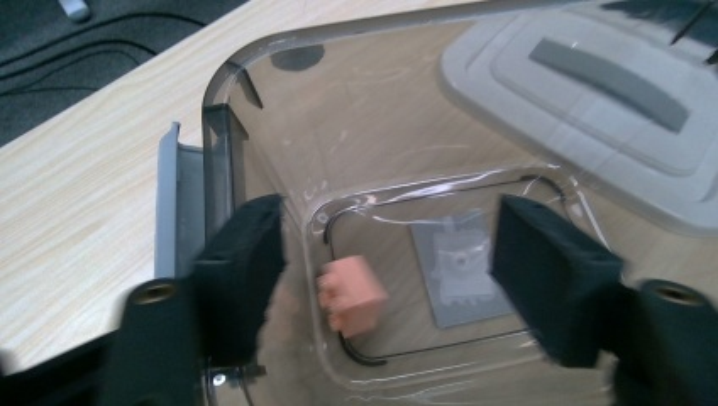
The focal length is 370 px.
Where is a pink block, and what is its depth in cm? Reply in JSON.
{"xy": [354, 296], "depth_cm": 20.1}
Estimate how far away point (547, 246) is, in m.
0.078
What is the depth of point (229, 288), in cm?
7.1
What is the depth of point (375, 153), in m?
0.279
